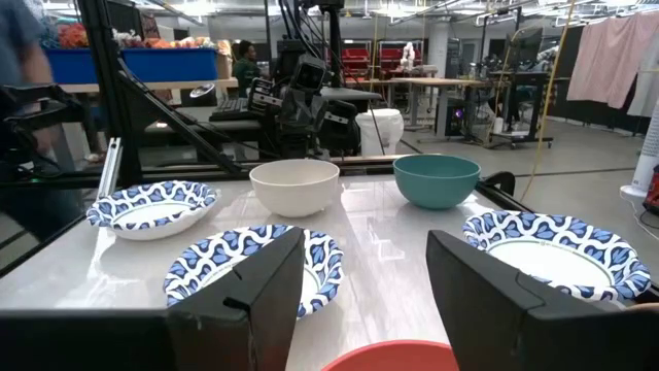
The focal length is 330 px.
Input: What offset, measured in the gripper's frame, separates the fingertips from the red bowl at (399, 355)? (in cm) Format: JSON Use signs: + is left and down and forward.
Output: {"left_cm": -3.0, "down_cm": 11.5, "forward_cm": 6.1}
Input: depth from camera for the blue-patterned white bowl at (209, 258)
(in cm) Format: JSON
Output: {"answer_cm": 39.4}
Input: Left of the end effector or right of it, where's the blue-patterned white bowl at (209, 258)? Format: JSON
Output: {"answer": "left"}
